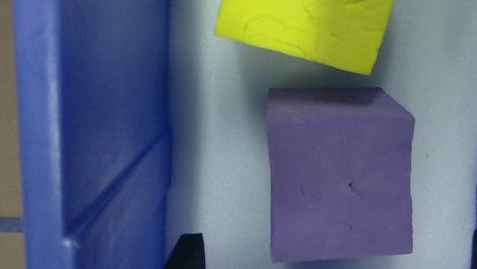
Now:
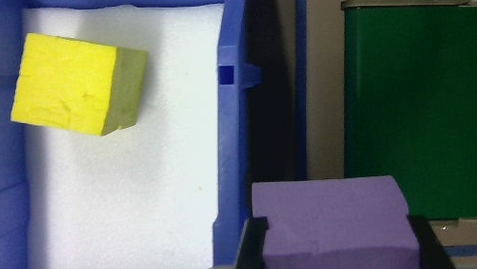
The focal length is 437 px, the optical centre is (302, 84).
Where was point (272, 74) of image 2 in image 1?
out of view
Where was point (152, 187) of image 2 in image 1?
hidden
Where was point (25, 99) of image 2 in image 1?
[240, 0]
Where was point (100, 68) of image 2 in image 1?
out of view
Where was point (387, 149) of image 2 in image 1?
out of view
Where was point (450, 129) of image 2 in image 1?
out of view
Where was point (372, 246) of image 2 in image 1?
out of view
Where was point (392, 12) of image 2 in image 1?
out of view
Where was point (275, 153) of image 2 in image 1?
out of view
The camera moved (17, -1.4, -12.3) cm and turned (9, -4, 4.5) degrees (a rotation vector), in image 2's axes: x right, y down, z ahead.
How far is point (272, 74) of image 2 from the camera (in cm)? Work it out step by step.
Same point in image 1: out of view, so can't triangulate
Estimated depth: about 37.7 cm
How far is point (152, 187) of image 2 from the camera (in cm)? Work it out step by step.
Same point in image 1: hidden, so can't triangulate
Estimated depth: about 34.7 cm
